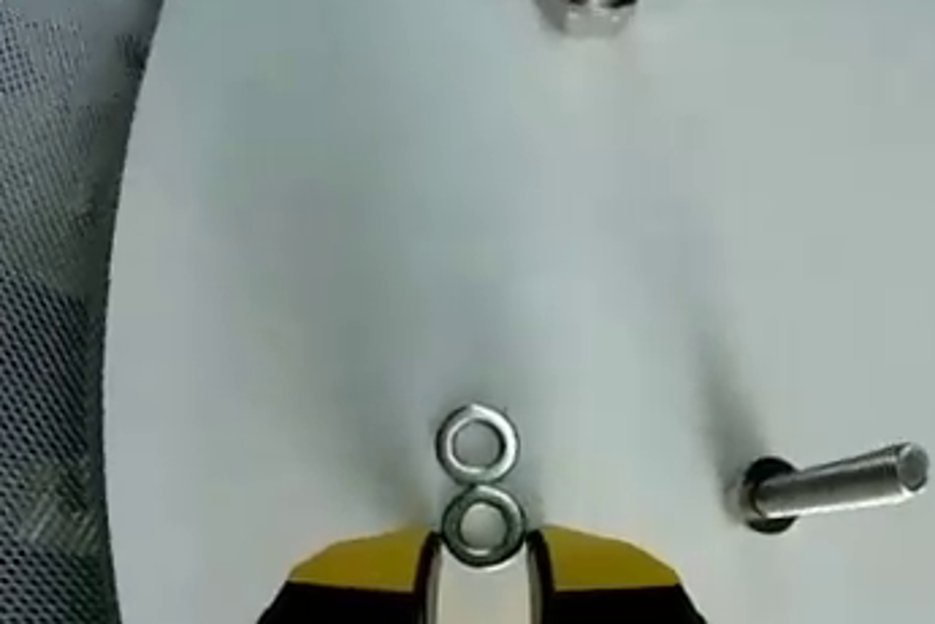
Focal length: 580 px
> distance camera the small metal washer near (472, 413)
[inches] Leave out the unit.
5.3
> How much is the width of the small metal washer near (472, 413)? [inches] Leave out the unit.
0.7
